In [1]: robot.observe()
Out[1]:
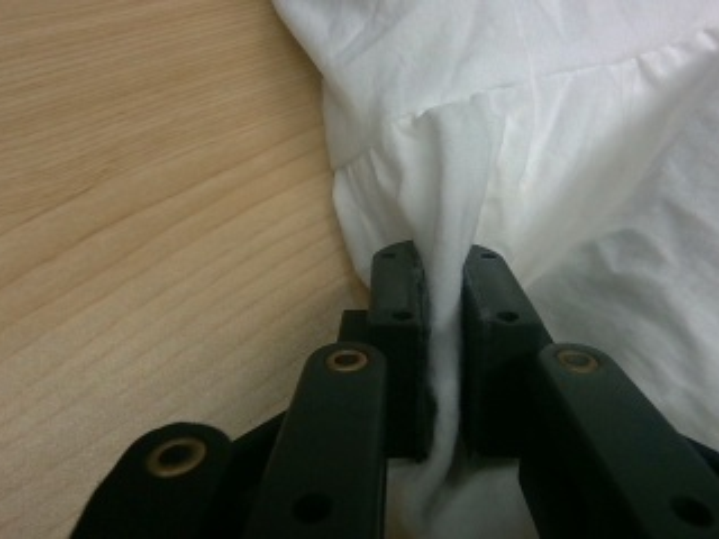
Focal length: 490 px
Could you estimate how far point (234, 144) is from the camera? 14.1 centimetres
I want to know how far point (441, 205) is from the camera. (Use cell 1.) 10.2 centimetres
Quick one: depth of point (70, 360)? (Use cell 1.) 10.7 centimetres
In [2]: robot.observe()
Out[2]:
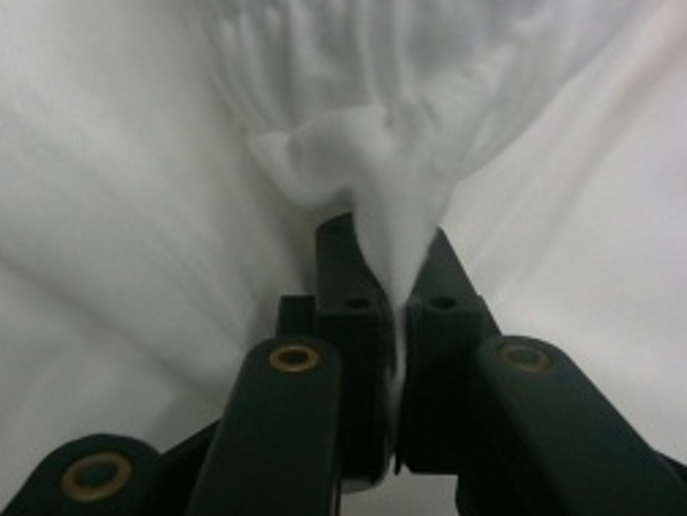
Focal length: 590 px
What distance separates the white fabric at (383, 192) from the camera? 10.1 centimetres
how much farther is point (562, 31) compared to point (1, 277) 3.0 centimetres
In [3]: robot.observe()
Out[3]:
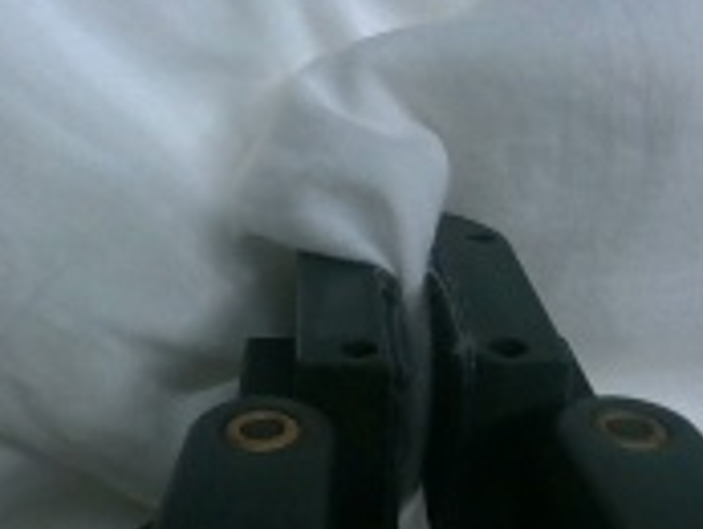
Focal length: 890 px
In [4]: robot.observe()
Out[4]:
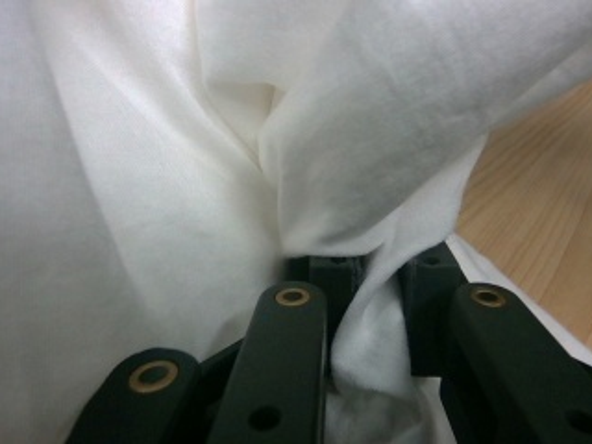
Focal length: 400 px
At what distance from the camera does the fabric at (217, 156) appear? 12.4 centimetres
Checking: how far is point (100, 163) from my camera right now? 12.1 centimetres
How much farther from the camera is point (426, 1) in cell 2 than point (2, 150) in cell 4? 2.1 centimetres
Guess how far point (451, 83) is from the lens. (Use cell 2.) 13.5 centimetres
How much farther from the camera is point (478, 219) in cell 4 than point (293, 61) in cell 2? 3.7 centimetres
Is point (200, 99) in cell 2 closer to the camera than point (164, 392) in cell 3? No
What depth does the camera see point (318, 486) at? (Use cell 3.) 6.6 centimetres
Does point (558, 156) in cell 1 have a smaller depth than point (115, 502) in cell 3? No
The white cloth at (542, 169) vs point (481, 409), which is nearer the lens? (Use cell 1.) Point (481, 409)
